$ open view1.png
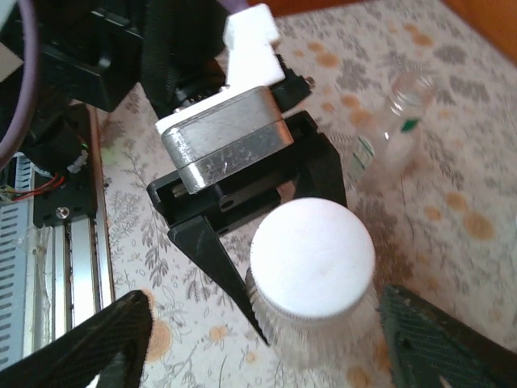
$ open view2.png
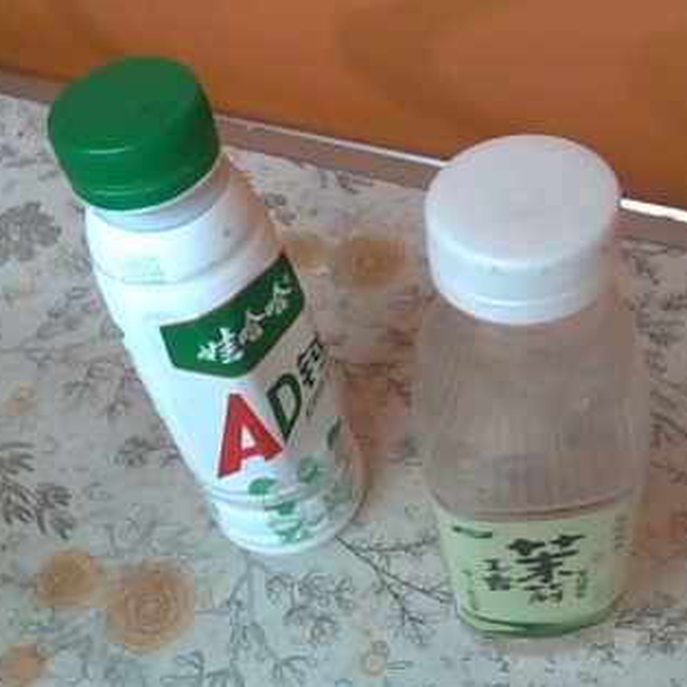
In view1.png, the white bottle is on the right.
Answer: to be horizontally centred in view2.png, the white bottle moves right.
